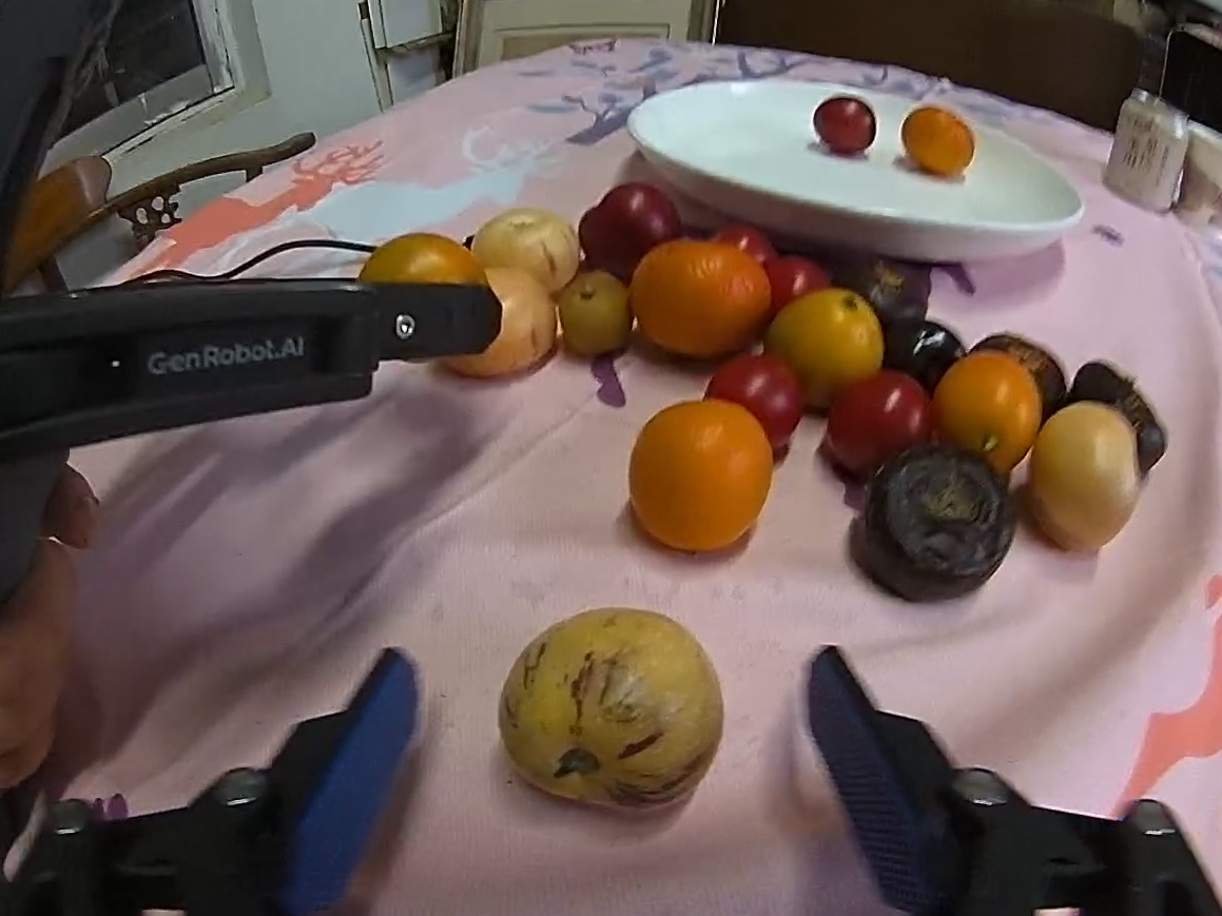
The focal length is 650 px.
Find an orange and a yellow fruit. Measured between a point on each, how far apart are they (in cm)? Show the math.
Orange: at (700, 470), depth ≈ 14.8 cm
Yellow fruit: at (612, 708), depth ≈ 10.2 cm
Gap across the image ≈ 4.5 cm
Depth gap = 14.8 - 10.2 = 4.6 cm
Distance = sqrt(gap across the image^2 + depth gap^2) = sqrt(4.5^2 + 4.6^2) = 6.4 cm
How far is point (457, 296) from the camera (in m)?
0.15
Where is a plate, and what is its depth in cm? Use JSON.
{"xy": [735, 147], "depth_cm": 35.4}
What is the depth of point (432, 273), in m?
0.17
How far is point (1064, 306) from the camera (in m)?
0.24
